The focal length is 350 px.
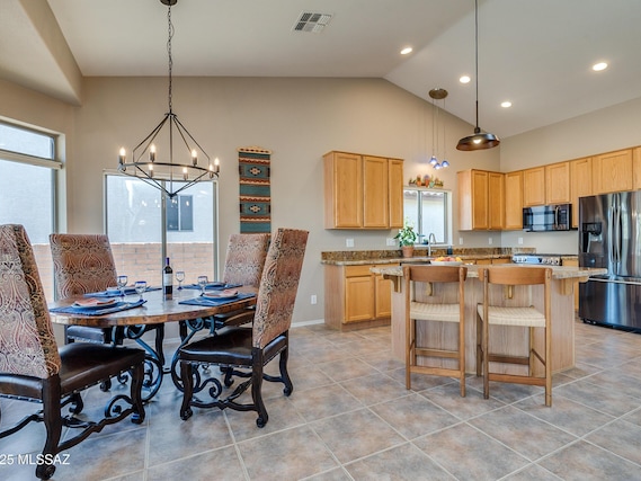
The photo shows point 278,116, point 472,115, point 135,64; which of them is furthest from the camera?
point 472,115

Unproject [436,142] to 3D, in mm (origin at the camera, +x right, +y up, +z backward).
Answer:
(1970, 1655, -5890)

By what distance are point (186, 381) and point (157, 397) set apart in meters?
0.60

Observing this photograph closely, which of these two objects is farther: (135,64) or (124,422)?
(135,64)

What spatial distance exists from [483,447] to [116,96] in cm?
472

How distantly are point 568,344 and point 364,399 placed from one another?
1.90 metres

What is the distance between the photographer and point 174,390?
9.29 ft

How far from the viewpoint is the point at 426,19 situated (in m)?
3.79

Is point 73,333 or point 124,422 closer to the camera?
point 124,422

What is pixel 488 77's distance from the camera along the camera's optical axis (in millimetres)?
4866

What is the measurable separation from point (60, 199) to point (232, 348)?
289 centimetres

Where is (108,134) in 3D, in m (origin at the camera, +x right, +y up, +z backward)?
(-2.34, 1.17, -4.01)

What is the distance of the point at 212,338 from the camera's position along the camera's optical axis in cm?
247

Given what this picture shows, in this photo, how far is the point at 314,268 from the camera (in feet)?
16.2

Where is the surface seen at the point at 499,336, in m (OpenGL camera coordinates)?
(1.49, -0.79, -2.87)

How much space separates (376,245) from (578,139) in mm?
3538

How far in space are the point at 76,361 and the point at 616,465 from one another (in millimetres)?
2923

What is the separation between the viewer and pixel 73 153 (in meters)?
3.91

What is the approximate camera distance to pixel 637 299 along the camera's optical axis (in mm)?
4121

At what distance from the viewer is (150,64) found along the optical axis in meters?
3.87

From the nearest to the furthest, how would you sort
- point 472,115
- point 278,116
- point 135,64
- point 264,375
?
point 264,375 → point 135,64 → point 278,116 → point 472,115

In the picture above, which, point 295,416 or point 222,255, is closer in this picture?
point 295,416

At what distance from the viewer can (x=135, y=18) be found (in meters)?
3.07
